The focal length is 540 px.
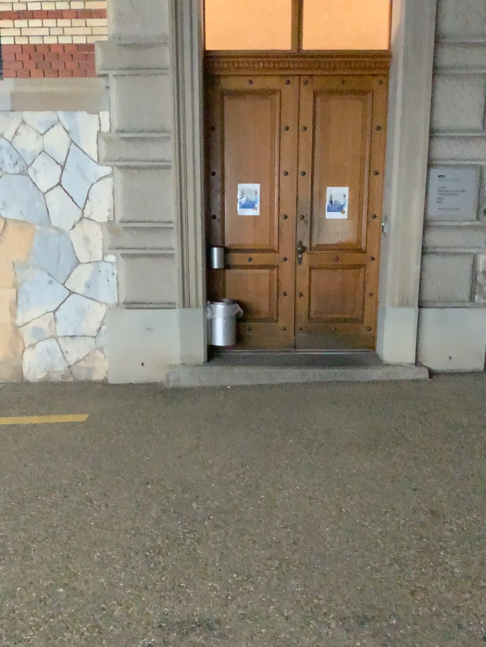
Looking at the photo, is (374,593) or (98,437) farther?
(98,437)

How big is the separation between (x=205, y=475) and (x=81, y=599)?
1148mm

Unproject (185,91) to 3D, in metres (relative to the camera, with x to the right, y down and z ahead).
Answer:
(-0.49, -1.95, 4.63)

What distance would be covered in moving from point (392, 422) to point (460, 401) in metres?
0.72

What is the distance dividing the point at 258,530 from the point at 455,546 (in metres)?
0.94

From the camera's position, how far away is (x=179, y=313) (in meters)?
4.98

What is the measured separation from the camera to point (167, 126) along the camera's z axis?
482cm

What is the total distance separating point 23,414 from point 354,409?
2676 mm

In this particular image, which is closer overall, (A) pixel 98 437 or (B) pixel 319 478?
(B) pixel 319 478

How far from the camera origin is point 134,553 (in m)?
2.56

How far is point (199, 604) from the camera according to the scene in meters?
2.22

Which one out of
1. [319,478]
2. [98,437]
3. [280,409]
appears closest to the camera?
[319,478]

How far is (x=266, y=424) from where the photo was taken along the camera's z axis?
405 cm

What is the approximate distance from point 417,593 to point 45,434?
2808mm

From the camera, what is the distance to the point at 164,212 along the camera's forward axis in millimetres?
4844

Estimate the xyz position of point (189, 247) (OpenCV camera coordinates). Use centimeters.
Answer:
(-47, -63, 489)

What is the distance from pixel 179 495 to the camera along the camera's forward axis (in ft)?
10.1

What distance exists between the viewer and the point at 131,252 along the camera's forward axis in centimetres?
499

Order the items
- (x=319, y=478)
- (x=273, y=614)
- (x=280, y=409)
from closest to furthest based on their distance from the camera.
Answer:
(x=273, y=614), (x=319, y=478), (x=280, y=409)

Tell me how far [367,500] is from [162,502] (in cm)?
114

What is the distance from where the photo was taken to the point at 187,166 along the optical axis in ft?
15.6

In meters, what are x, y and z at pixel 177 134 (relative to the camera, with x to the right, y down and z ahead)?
(-0.57, -1.60, 4.72)

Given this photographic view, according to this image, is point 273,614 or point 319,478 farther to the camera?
point 319,478
